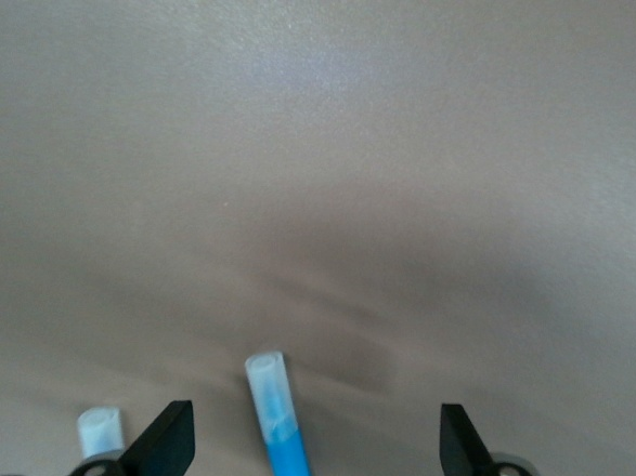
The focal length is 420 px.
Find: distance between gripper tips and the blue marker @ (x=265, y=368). Looks like 3.0 cm.
